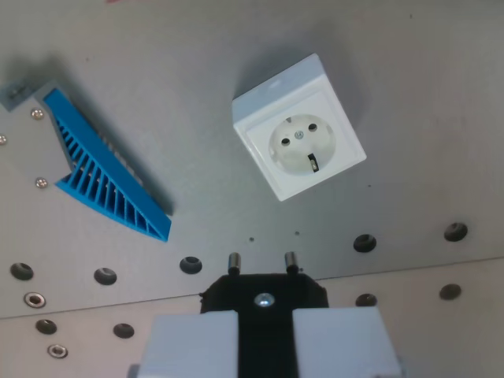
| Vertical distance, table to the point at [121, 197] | 0.02 metres |
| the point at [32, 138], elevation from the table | 0.04 metres |
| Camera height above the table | 0.31 metres |
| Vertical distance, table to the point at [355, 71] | 0.00 metres |
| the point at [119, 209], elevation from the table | 0.03 metres |
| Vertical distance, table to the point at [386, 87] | 0.00 metres |
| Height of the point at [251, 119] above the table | 0.04 metres |
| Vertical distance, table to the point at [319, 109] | 0.05 metres |
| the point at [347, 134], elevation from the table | 0.05 metres |
